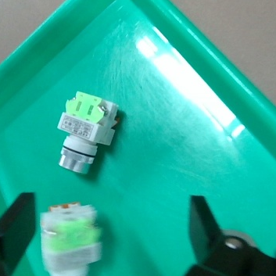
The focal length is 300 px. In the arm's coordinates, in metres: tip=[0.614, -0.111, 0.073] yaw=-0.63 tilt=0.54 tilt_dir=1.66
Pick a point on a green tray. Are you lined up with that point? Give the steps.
Green tray: pixel (254, 169)
Where the gripper would land: (154, 211)
Offset right in the image ≈ 0.075 m
Offset up in the image ≈ 0.026 m
Image right, in the arm's axes = (cos(yaw), sin(yaw)) = (cos(-0.63), sin(-0.63)) = (0.808, -0.589)
Image up, in the arm's axes = (-sin(yaw), cos(yaw)) = (0.589, 0.808)
Move = offset right · image right + offset up · image up = 0.075 · (0.808, -0.589) + 0.026 · (0.589, 0.808) = (0.076, -0.023) m
Target = tip + move = (0.614, -0.111) + (0.076, -0.023) = (0.690, -0.134) m
Length of the move = √(0.076² + (-0.023)²) = 0.079 m
Lined up (within 0.02 m)? 0.079 ≥ 0.02, so no
